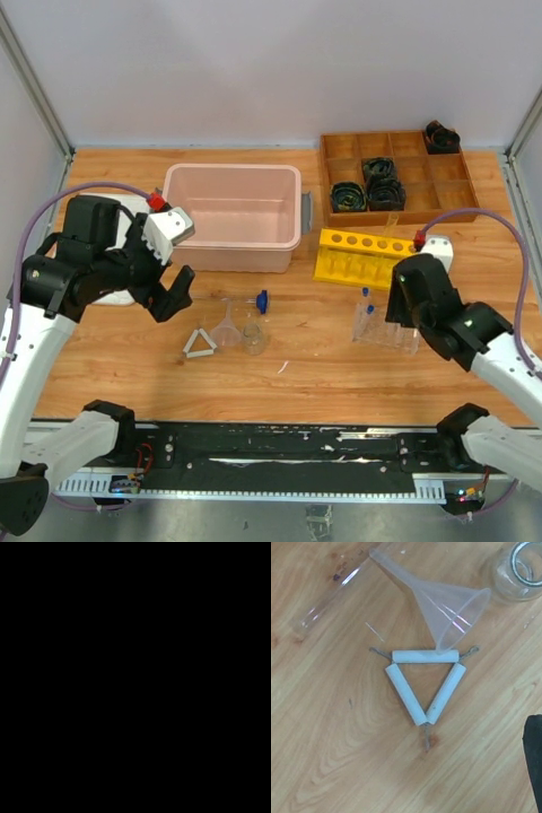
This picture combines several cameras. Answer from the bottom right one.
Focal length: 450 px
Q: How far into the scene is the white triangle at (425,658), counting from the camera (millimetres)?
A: It's roughly 373 mm from the lens.
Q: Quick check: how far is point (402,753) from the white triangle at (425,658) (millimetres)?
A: 84 mm or so.
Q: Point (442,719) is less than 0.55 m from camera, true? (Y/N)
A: Y
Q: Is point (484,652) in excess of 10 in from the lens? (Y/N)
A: Y
